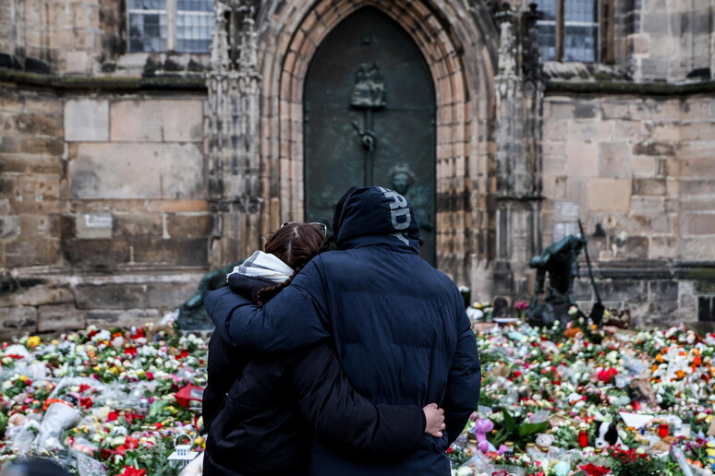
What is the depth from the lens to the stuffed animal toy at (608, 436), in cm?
505.9
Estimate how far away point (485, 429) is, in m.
5.062
